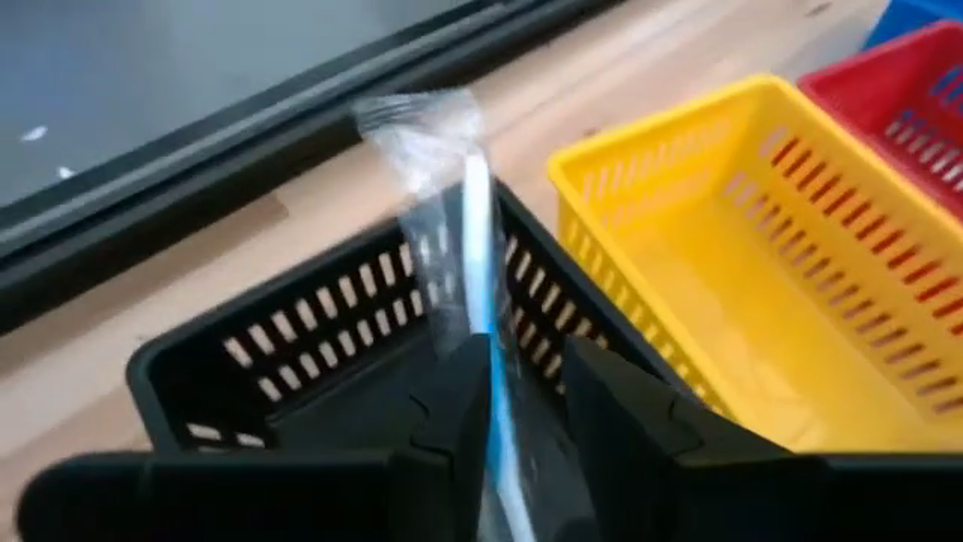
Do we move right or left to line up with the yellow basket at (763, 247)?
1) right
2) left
1)
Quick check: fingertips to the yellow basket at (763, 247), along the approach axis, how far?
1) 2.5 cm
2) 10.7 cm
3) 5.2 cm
2)
